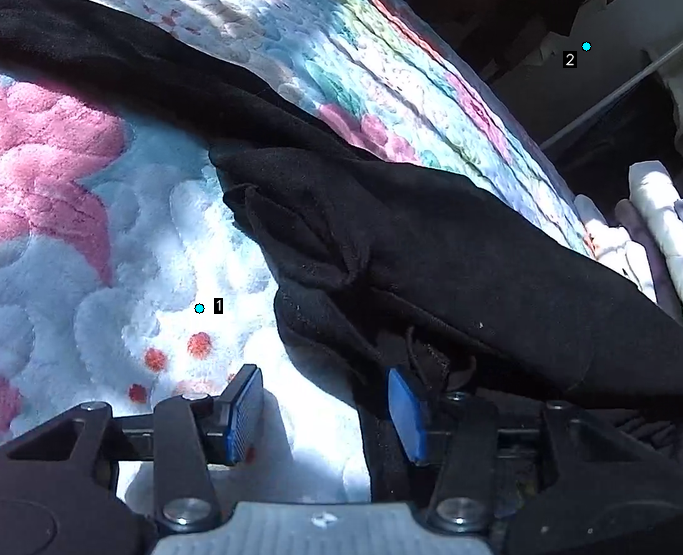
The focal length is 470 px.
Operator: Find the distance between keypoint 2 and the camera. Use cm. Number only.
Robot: 104.6
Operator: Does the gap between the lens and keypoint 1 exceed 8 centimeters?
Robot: Yes.
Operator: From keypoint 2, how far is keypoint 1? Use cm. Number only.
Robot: 131.8
